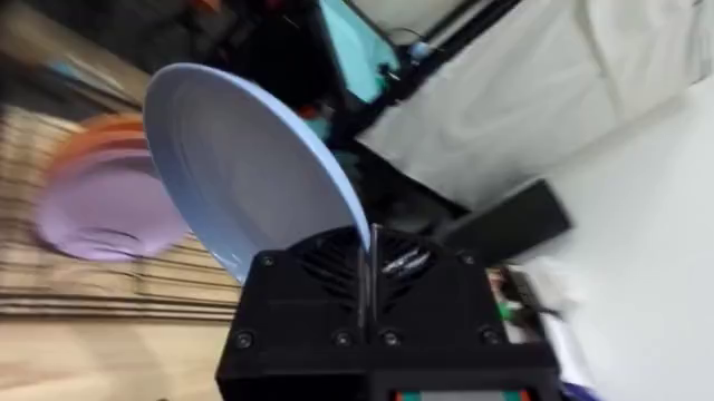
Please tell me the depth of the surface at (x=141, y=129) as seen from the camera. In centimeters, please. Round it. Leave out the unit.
46
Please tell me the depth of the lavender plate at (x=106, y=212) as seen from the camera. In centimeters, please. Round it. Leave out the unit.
49
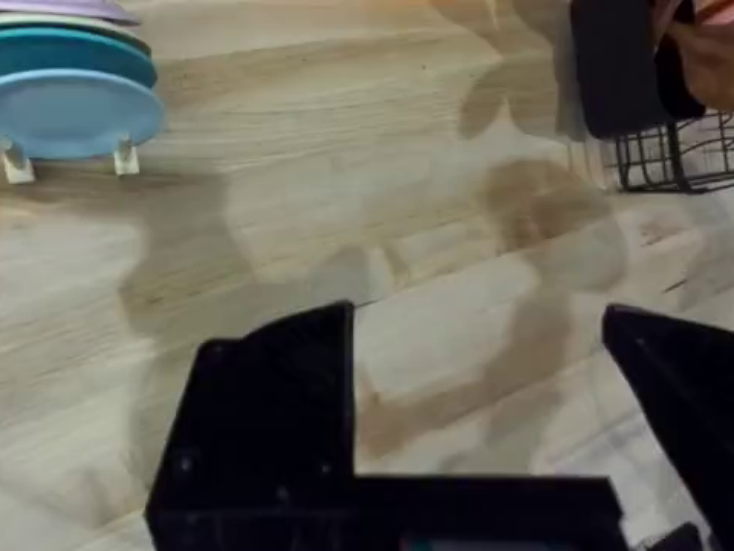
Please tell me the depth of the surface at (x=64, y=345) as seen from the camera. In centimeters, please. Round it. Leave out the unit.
39
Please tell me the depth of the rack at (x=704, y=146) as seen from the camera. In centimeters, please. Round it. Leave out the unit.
70
